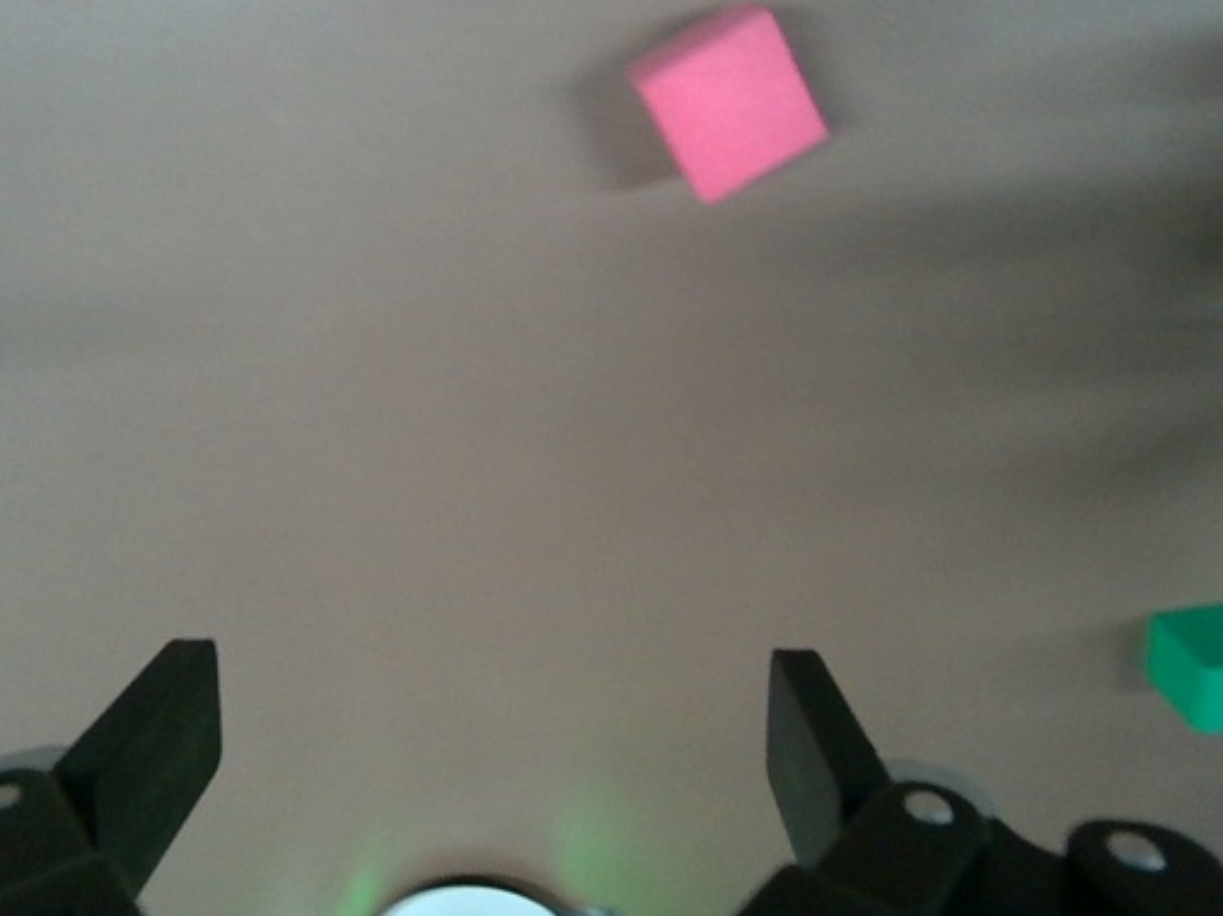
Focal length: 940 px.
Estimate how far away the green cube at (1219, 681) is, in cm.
54.5
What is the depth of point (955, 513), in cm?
54.0
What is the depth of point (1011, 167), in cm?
46.2
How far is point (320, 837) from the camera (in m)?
0.631
